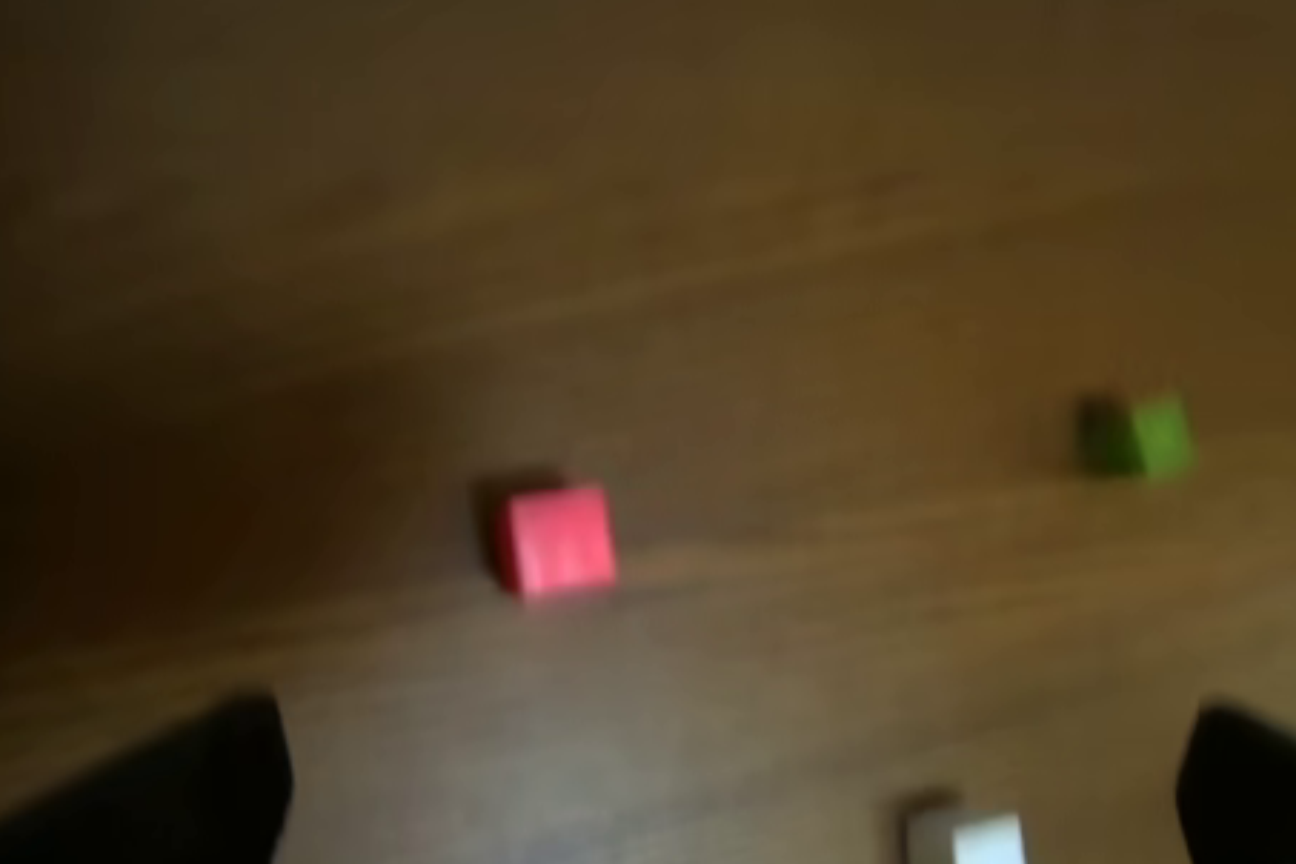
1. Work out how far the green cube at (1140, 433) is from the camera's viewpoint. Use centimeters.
That's 34.5 cm.
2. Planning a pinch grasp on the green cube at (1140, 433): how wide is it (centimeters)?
4.3 cm wide.
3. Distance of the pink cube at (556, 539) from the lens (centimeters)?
Estimated at 24.9 cm.
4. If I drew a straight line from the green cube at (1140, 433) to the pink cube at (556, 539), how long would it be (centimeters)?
approx 22.4 cm
